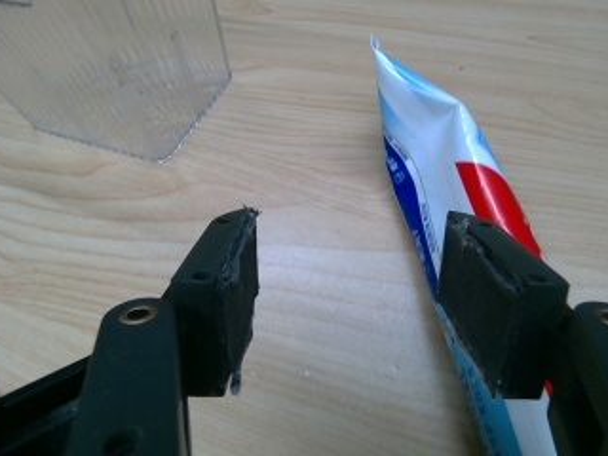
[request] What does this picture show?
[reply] Two black gripper jaws are above a light wood-grain surface, with a white, blue and red tube by the right jaw and a clear ribbed plastic container at the upper left.
[request] What's the z-distance of the spot at pixel (542, 337) from the camera in m? Digits only.
[reply] 0.070
[request] How far off is the toothpaste tube seen at (447, 162) from the spot at pixel (211, 217) in m? Digits only.
[reply] 0.109
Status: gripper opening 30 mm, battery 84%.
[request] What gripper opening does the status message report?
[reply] 30 mm
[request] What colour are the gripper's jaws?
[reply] The gripper's jaws are black.
[request] Distance of the toothpaste tube seen at (447, 162) from the lens in m? Digits only.
[reply] 0.158
